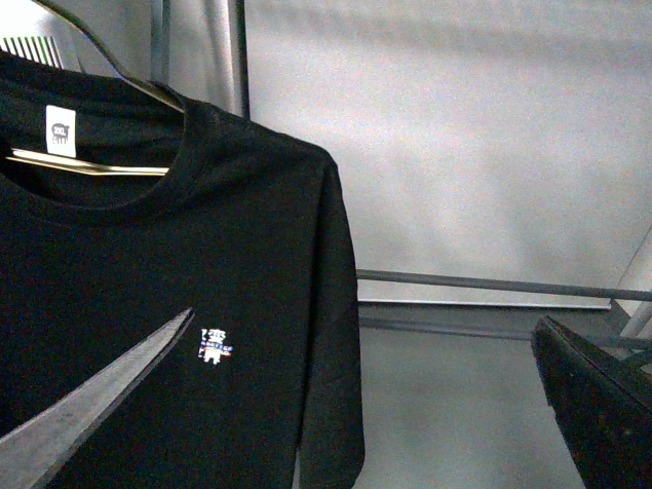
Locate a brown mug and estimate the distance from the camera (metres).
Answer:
I can't spot any brown mug.
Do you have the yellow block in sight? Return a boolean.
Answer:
false
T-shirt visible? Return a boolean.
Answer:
true
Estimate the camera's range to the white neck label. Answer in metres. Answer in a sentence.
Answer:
The white neck label appears at a camera distance of 0.275 meters.
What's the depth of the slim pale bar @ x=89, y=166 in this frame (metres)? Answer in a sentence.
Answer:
The distance from the camera to the slim pale bar @ x=89, y=166 is 0.283 meters.
